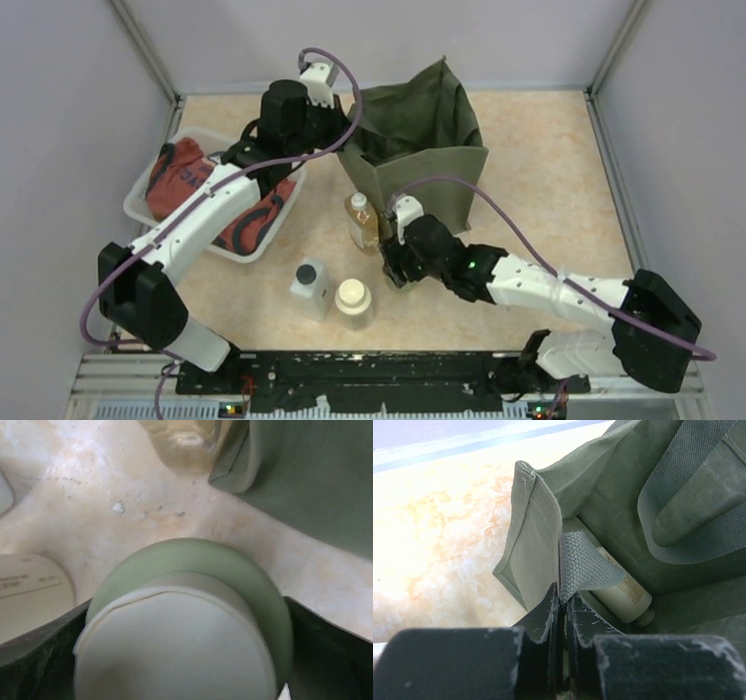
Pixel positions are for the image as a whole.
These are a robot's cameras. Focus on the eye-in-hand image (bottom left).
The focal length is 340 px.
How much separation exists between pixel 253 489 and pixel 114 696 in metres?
0.158

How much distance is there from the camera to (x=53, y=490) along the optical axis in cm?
23.8

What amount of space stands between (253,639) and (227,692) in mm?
13

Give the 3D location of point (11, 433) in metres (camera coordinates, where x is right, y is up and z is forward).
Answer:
(-0.123, 0.089, 0.240)

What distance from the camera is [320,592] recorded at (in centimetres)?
21.8

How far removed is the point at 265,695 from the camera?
73 mm

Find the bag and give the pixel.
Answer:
(356, 451)

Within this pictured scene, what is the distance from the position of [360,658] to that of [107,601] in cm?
7.1

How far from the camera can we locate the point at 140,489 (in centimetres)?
23.0

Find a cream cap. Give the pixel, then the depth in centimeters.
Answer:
(184, 649), 7.4 centimeters

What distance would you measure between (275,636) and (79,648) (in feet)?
0.181

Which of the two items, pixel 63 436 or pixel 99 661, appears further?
pixel 63 436

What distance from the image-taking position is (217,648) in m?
0.074

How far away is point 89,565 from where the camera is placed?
0.236 metres

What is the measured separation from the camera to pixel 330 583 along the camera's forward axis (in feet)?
0.713

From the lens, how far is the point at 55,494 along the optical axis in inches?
9.36

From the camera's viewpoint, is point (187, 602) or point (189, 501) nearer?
point (187, 602)

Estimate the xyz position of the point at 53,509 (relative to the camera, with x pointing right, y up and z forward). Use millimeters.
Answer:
(-92, 36, 238)

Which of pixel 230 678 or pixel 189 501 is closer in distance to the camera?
pixel 230 678
